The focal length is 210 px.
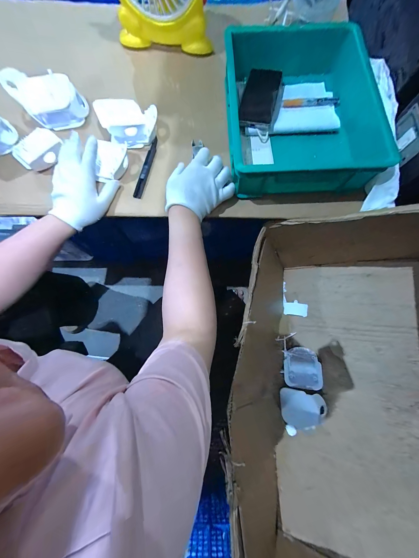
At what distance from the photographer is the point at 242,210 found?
40.8cm

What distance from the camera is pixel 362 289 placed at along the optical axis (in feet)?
1.741

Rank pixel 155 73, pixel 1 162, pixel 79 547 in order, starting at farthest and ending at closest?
pixel 155 73 > pixel 1 162 > pixel 79 547

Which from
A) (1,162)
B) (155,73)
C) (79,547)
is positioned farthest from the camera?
(155,73)

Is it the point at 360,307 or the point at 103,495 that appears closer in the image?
the point at 103,495

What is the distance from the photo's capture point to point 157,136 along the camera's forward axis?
43.8cm

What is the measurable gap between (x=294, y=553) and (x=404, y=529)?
270 millimetres

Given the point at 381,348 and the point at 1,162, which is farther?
the point at 381,348

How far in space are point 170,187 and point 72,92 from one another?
31.1cm

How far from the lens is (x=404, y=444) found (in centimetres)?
43.4

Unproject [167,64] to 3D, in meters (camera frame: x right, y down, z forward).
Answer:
(-0.101, -0.520, 0.503)

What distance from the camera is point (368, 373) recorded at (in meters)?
0.494

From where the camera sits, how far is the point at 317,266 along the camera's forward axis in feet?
1.947

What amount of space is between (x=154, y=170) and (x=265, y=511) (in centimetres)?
79.1

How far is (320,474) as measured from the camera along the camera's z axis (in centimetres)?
49.2

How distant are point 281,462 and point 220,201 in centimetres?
64.0

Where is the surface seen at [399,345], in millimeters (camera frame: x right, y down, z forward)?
(432, 151, 473)

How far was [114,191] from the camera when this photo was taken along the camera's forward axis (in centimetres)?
40.0

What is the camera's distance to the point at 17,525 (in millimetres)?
103

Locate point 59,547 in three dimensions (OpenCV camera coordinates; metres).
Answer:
(-0.073, 0.130, 0.101)

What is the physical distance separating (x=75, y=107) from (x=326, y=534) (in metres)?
1.051

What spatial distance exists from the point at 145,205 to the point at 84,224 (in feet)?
0.390

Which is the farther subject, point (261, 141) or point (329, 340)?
point (329, 340)
